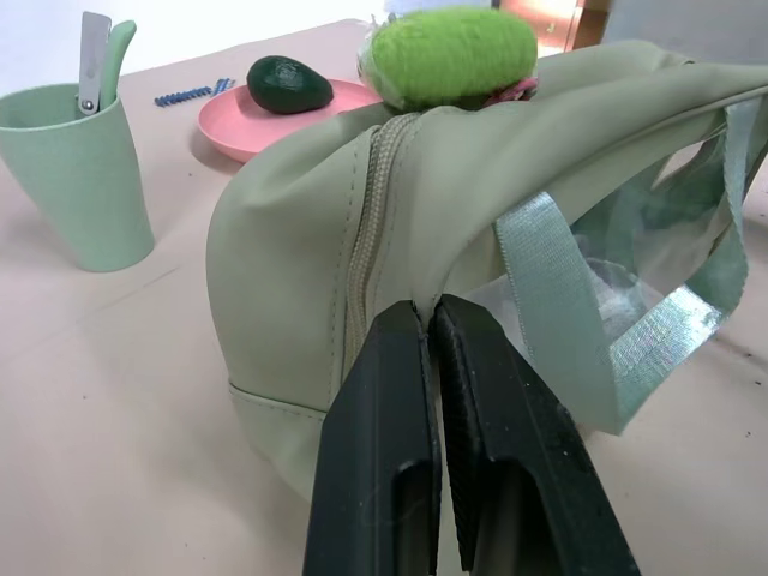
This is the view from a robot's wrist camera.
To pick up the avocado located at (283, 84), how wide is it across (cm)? approx. 5.4 centimeters
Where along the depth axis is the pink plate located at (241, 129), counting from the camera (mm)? approx. 475 millimeters
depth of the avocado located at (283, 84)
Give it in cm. approx. 47.2 centimeters
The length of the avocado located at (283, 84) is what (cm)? approx. 8.6 centimeters
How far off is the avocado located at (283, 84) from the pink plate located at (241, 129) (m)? approx. 0.062 meters
